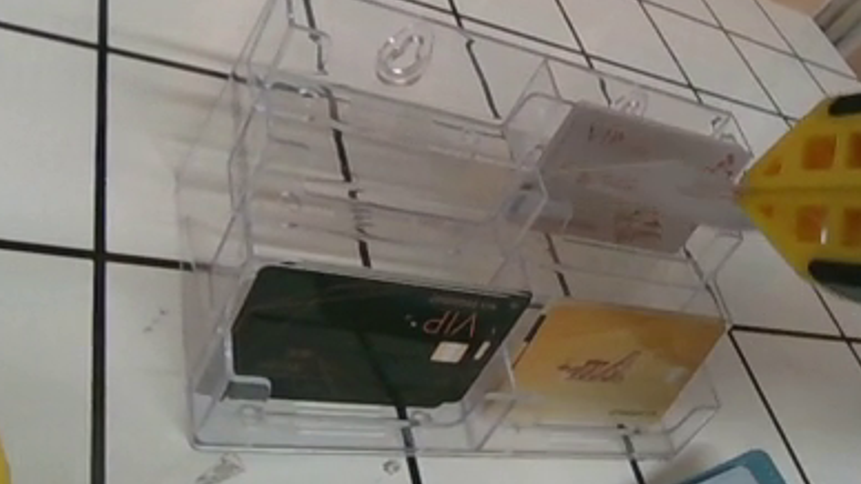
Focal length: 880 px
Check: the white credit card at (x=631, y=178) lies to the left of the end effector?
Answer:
no
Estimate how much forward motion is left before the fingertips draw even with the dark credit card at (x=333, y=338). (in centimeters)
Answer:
14.1 cm
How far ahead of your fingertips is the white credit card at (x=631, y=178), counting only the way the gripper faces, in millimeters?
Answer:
218 mm
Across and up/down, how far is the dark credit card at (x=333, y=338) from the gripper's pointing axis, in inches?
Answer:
left: 1.2 in and down: 3.9 in
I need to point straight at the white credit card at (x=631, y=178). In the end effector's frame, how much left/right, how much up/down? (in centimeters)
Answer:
right: 7.4 cm and down: 8.7 cm
